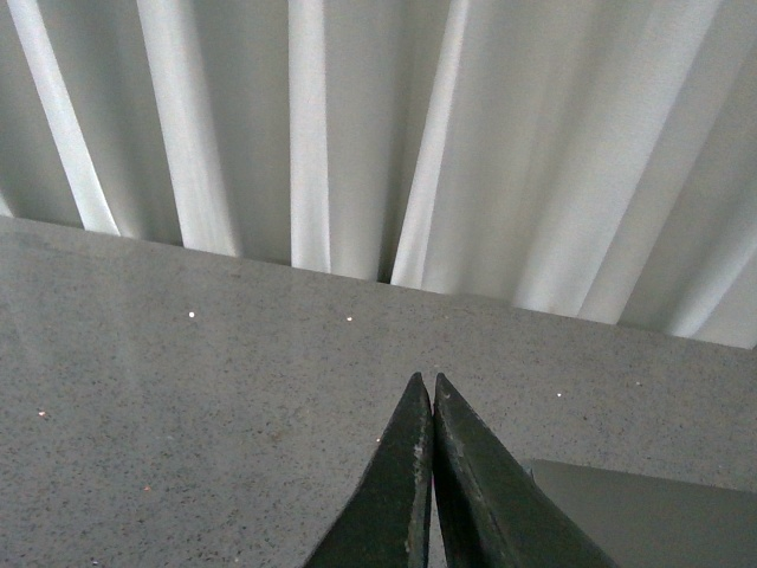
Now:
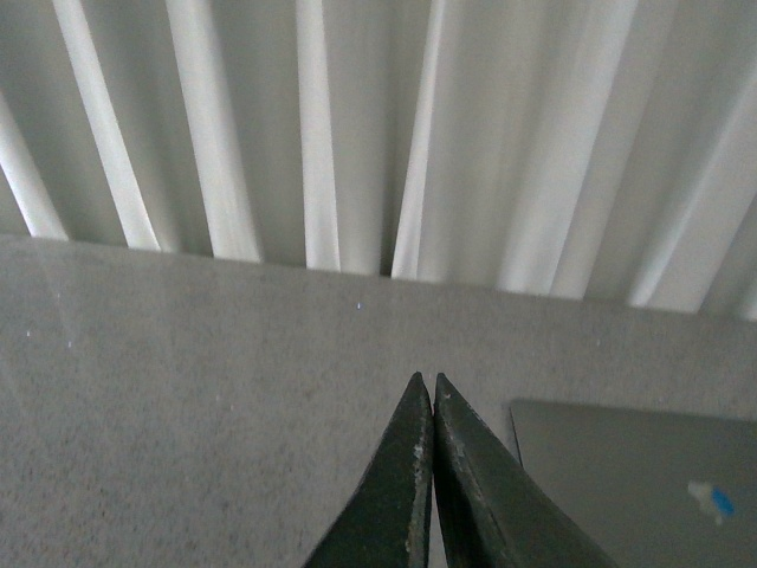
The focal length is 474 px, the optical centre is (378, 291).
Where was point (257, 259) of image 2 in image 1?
[232, 253]
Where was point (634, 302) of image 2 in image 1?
[678, 332]
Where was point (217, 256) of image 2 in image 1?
[186, 246]
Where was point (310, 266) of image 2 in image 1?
[295, 265]
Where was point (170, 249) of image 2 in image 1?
[132, 234]
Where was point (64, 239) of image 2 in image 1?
[7, 215]
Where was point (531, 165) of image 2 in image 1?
[571, 160]
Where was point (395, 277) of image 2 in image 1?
[396, 283]
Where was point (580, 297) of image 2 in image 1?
[613, 323]
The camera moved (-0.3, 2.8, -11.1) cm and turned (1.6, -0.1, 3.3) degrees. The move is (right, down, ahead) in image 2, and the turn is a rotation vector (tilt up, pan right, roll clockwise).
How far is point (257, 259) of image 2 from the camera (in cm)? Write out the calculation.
Match in image 1: (232, 253)
Lens distortion: small
Without the rotation = (232, 253) rotated by (-1.6, 0.1, -3.3) degrees = (232, 275)
Disparity in x = 232 - 257 = -25 px
Pixels from centre = 232 - 378 = -146 px
Depth = (focal length * move right - pixels from centre * move ahead) / disparity = (474 * (-0.3) - (-146) * (-11.1)) / (-25) = (-142.2 - 1620.6) / (-25) = -1762.8 / (-25) = 70.5 cm
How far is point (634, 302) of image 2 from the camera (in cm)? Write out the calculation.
Match in image 1: (678, 332)
Lens distortion: small
Without the rotation = (678, 332) rotated by (-1.6, 0.1, -3.3) degrees = (682, 328)
Disparity in x = 682 - 634 = 48 px
Pixels from centre = 682 - 378 = 304 px
Depth = (focal length * move right - pixels from centre * move ahead) / disparity = (474 * (-0.3) - 304 * (-11.1)) / 48 = (-142.2 - (-3374.4)) / 48 = 3232.2 / 48 = 67.3 cm
